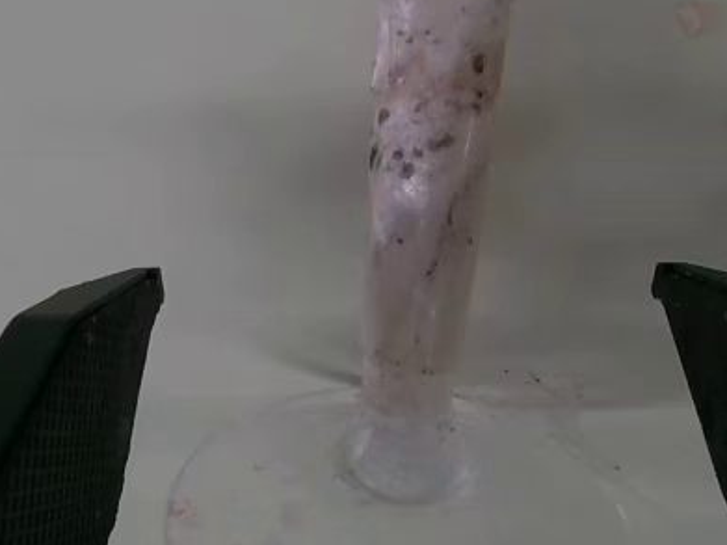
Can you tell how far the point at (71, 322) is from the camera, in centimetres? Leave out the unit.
7.5
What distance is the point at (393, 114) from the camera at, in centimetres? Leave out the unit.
10.0
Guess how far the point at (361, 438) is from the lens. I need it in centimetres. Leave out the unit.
14.8
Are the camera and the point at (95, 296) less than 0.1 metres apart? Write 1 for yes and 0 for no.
1
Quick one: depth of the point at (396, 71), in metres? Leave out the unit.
0.098
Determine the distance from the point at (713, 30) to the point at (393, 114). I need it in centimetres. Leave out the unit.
5.5
